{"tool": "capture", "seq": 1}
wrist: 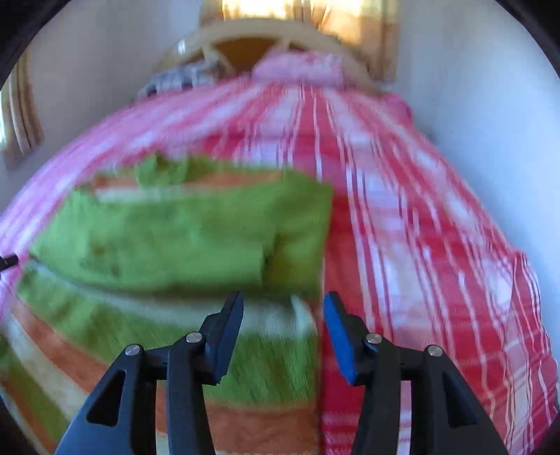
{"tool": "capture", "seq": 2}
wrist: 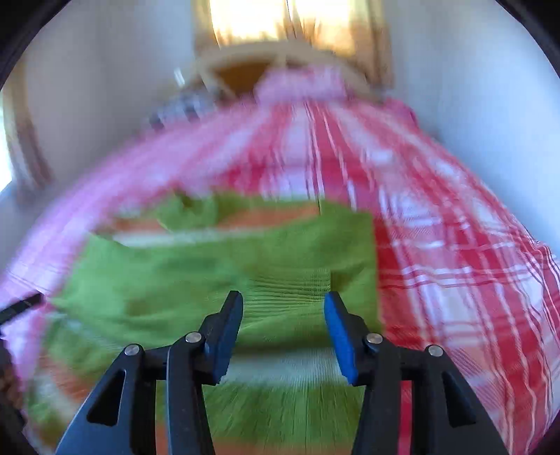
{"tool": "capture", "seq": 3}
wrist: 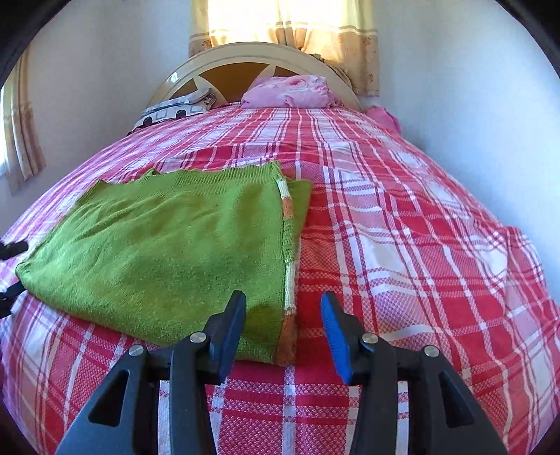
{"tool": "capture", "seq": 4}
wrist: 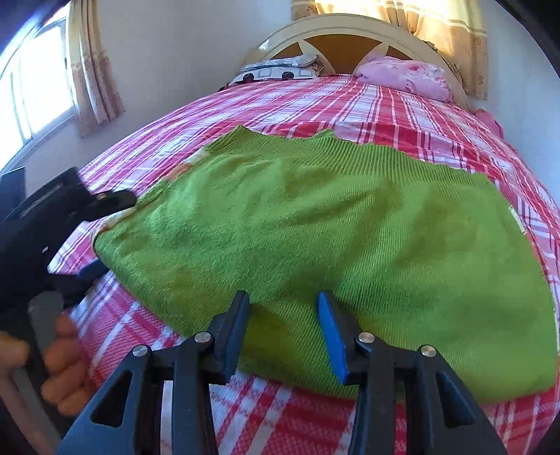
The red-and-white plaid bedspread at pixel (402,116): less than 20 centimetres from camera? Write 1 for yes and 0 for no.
0
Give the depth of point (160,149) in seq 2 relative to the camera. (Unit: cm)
I'd say 68.1 centimetres.
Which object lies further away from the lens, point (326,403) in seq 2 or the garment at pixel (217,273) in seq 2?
Looks like the garment at pixel (217,273) in seq 2.
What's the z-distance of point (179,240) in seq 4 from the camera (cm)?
I'd say 15.0 centimetres.
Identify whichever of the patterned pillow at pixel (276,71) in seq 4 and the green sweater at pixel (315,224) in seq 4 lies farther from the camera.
The patterned pillow is further.
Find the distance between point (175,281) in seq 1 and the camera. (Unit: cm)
About 13.7 centimetres from the camera.
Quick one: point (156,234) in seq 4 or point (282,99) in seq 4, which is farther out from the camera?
Point (282,99) in seq 4 is farther.
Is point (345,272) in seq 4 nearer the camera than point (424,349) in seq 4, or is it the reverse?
Point (424,349) in seq 4 is closer.
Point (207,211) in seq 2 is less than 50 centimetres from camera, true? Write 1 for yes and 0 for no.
1
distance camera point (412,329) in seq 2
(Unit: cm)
Roughly 13.6 centimetres.
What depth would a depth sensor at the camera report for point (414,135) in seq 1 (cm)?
It's about 49.9 centimetres away.
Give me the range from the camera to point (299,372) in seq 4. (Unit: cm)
9.1 centimetres, roughly.
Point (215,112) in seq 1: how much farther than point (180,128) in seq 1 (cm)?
Looks like 8.5 centimetres.
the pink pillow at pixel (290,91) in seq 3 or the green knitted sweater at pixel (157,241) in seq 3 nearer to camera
The green knitted sweater is closer.
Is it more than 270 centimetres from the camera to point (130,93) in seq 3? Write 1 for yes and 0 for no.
0
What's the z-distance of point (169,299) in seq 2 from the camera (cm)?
Looks like 16.7 centimetres.
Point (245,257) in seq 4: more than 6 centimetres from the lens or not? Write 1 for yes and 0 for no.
1
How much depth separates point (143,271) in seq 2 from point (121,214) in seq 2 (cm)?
Close to 13.5 centimetres.
